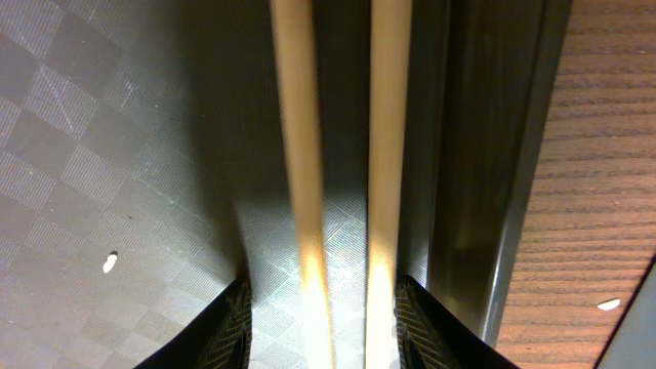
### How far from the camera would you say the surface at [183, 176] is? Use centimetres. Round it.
Somewhere near 8 cm.

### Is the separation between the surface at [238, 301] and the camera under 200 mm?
Yes.

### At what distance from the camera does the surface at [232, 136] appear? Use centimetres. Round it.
About 8 cm.

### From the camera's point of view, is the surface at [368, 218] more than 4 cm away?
Yes.

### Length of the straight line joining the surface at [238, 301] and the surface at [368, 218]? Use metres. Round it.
That's roughly 0.04 m.

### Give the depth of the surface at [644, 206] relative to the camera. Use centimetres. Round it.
About 9 cm from the camera.

